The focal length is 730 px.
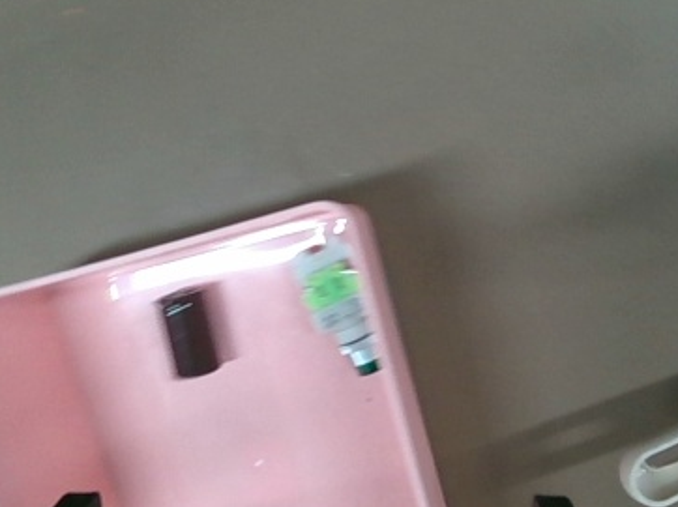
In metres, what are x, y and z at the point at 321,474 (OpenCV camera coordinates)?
(-0.011, 0.143, 0.467)

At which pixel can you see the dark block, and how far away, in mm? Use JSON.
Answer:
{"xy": [188, 333], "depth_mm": 450}

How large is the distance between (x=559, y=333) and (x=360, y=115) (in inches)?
6.88

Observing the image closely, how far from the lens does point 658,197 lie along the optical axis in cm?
40.4

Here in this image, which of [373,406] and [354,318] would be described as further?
[373,406]

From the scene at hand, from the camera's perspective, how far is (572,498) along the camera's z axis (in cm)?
44.1

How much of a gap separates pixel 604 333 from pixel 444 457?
0.124 meters

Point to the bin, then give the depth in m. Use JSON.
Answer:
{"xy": [19, 405], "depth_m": 0.440}

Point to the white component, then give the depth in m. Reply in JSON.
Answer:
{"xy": [338, 304], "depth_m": 0.419}

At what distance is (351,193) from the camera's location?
435mm

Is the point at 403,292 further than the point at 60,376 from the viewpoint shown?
No

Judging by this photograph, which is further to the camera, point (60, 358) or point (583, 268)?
point (60, 358)

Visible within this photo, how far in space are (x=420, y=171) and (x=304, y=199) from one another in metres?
0.072

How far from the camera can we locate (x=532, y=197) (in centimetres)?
41.7

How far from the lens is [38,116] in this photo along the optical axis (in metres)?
0.463

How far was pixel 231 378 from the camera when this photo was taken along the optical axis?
0.468m

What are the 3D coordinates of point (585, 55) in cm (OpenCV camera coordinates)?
(13.7, -11.0, 39.9)

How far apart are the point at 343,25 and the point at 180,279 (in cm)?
18.5

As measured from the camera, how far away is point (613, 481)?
17.11 inches

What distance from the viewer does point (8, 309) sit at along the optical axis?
0.451 metres
